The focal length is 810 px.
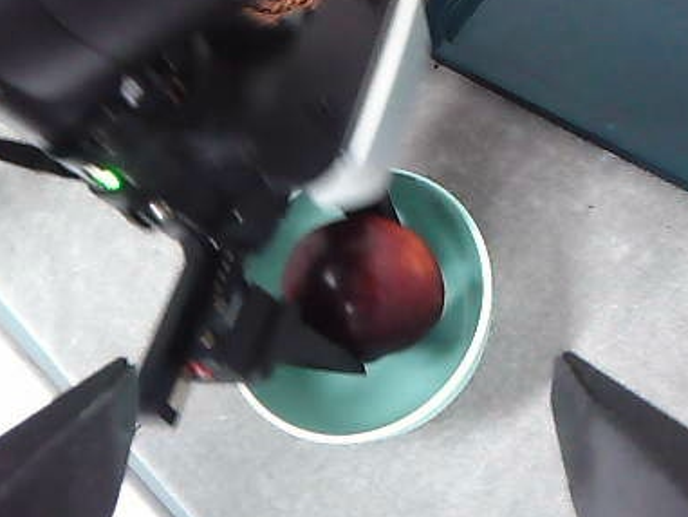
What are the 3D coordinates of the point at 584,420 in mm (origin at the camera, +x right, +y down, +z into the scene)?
(31, 21, 108)

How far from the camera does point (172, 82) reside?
0.219 m

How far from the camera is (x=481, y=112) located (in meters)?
0.417

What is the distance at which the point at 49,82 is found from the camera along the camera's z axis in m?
0.200

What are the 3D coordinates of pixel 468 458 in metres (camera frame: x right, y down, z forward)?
(0.053, 0.085, 0.357)

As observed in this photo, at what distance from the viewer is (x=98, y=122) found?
0.219m

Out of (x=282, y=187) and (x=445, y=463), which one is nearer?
(x=282, y=187)

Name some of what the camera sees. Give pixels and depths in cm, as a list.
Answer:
- bowl [464,308]: 34.2 cm
- plum [369,281]: 30.9 cm

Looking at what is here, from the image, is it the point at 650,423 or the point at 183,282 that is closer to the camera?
the point at 650,423

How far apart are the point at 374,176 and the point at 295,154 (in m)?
0.026

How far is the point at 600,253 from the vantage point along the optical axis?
368 millimetres

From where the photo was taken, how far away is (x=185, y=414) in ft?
1.362

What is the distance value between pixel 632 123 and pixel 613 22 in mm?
61

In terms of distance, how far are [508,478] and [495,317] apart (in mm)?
69

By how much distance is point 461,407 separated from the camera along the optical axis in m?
0.366

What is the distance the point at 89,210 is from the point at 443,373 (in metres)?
0.256

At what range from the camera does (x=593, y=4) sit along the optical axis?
1.353 ft

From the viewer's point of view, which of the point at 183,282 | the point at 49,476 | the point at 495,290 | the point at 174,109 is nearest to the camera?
the point at 49,476
